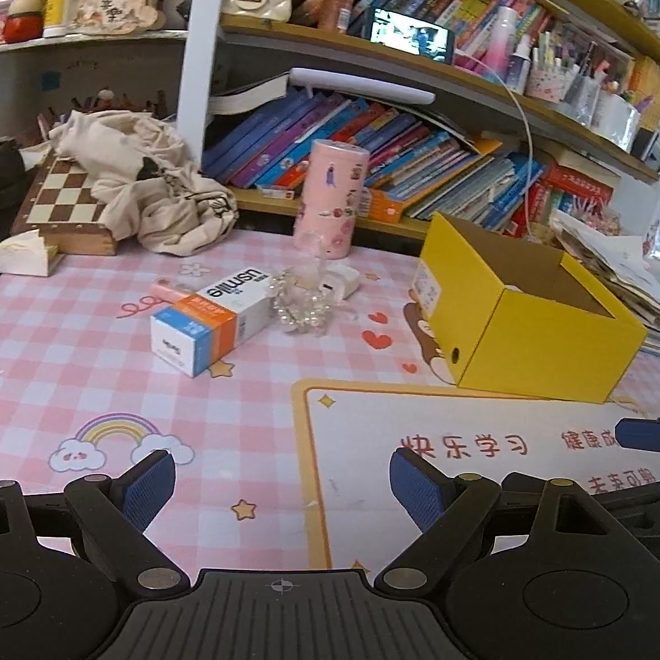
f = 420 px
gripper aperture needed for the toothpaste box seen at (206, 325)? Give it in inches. 2.5
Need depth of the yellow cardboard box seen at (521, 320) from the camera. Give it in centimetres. 35.1
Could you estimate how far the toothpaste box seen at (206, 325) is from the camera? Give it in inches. 13.7
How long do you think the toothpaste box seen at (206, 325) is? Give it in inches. 4.7
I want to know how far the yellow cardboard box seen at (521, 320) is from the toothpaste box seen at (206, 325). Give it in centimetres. 28.9
